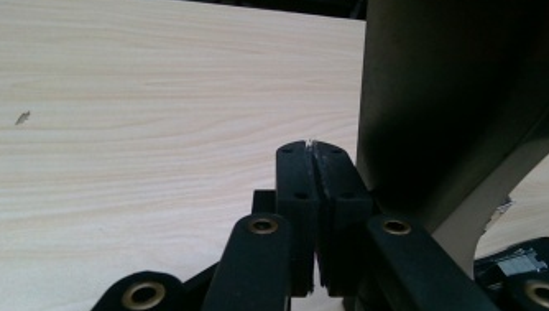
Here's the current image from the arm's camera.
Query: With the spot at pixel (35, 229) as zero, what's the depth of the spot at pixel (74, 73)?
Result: 104 mm
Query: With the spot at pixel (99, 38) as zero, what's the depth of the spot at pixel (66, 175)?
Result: -116 mm
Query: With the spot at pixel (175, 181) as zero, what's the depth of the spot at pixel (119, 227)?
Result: -37 mm
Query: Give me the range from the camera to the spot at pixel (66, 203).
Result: 231 mm
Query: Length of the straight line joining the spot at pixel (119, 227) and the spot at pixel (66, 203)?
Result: 38 mm
